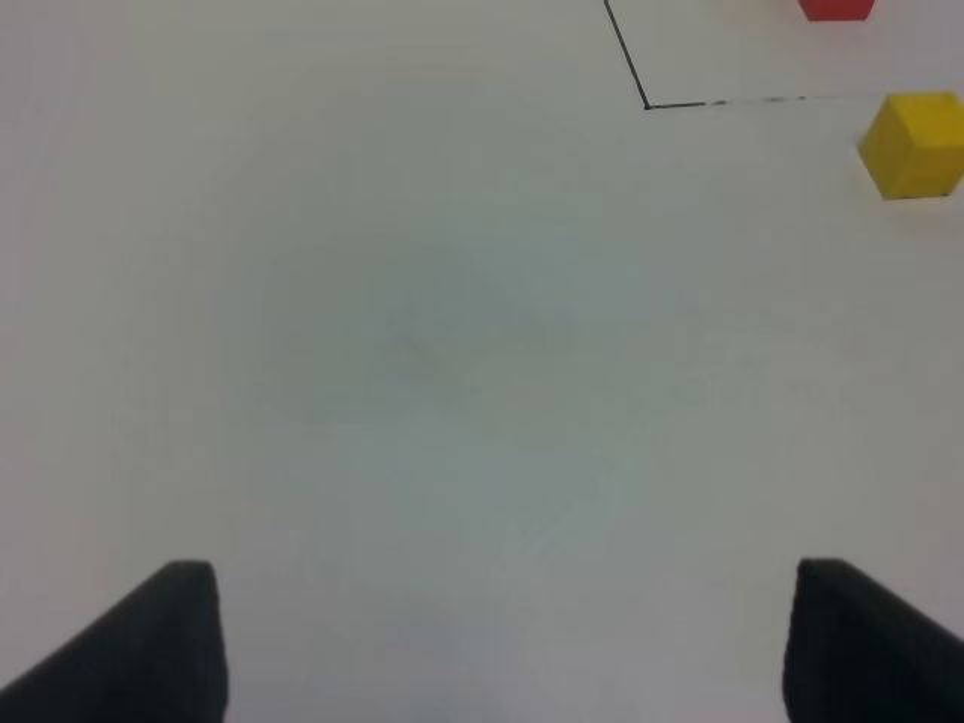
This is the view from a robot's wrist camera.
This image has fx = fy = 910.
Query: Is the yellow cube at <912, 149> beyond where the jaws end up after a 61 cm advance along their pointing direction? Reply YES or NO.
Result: NO.
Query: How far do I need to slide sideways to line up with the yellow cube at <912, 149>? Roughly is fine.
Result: Right by 0.21 m.
